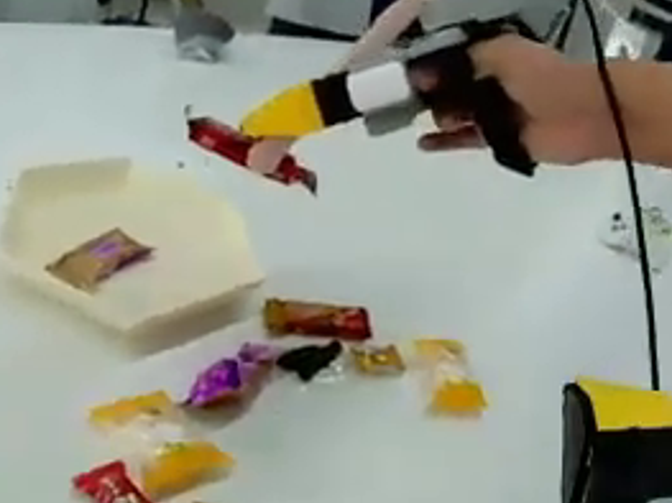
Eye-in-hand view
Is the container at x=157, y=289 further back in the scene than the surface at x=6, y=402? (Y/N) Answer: Y
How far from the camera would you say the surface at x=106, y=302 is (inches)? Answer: 14.1
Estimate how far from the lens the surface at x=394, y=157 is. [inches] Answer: 36.4
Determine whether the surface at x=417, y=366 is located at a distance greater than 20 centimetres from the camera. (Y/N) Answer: Y
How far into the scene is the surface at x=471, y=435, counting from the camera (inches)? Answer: 15.5
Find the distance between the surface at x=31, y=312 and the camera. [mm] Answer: 338
